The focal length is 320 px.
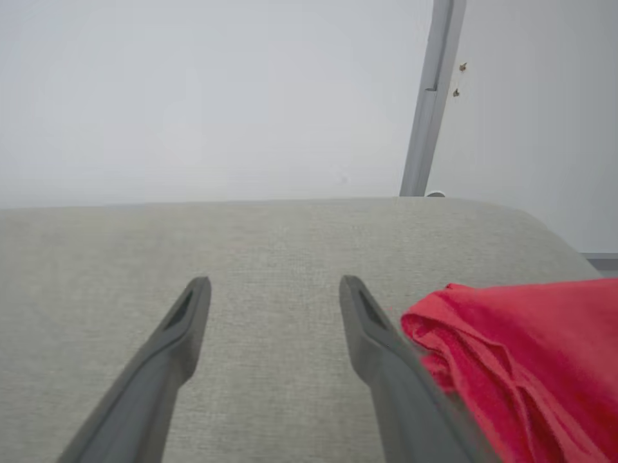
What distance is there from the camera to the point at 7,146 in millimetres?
506

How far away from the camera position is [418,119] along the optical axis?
543 millimetres

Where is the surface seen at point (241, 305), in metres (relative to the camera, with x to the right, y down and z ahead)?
(-0.054, 0.059, 0.249)

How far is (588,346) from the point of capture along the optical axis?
17.1cm

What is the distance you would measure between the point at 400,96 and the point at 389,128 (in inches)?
2.07

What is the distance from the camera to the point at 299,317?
0.793ft

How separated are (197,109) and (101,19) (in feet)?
0.596

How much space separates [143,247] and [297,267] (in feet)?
0.520

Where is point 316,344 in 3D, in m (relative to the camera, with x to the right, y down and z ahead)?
(0.005, 0.079, 0.224)

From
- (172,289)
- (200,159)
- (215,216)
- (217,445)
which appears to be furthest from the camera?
(200,159)

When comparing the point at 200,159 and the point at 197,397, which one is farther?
the point at 200,159

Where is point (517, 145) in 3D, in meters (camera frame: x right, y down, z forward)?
(0.354, -0.147, 0.582)

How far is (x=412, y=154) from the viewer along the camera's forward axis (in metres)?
0.578

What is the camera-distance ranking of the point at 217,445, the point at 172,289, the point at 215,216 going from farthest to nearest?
the point at 215,216
the point at 172,289
the point at 217,445

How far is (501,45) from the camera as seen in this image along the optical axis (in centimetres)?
48.3

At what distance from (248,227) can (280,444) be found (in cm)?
21.5

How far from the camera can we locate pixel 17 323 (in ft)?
0.723

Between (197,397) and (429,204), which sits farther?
(429,204)

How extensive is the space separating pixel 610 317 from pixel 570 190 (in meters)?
0.575

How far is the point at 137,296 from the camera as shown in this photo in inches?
9.87

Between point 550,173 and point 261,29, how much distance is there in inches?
22.13

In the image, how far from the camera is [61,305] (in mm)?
238

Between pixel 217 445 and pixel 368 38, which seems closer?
pixel 217 445
